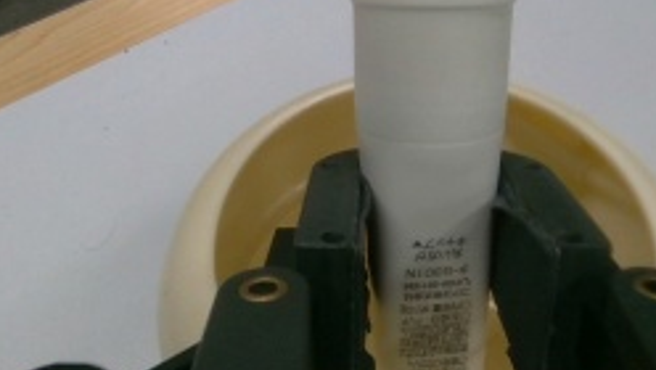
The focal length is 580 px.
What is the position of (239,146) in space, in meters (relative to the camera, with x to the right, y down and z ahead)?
(-0.018, -0.008, 0.119)

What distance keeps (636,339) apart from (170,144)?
0.744 feet

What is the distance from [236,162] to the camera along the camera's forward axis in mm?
116

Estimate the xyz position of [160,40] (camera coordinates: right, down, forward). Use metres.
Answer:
(-0.088, -0.077, 0.308)

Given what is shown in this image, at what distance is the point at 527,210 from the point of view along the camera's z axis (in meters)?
0.08

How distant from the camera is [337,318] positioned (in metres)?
0.08

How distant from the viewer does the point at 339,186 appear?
0.299 feet

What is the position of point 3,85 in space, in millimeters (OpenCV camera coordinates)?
(-179, -55, 328)

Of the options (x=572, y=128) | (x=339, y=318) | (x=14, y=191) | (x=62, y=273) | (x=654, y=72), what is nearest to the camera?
(x=339, y=318)

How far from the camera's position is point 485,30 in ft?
0.26

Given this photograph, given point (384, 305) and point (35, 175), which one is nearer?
point (384, 305)

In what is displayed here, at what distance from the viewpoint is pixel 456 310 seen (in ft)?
0.31

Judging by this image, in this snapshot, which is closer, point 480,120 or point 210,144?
point 480,120

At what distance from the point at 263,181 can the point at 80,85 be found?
0.678ft

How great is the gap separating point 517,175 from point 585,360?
31 mm

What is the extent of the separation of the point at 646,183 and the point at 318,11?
0.24 metres

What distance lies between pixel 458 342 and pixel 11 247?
0.20 meters

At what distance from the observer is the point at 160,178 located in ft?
0.81

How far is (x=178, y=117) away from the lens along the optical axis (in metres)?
0.27

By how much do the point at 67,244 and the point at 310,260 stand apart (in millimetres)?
183

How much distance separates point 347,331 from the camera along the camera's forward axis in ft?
0.25

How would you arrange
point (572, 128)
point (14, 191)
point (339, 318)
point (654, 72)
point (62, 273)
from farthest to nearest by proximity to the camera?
1. point (654, 72)
2. point (14, 191)
3. point (62, 273)
4. point (572, 128)
5. point (339, 318)

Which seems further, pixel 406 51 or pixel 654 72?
pixel 654 72
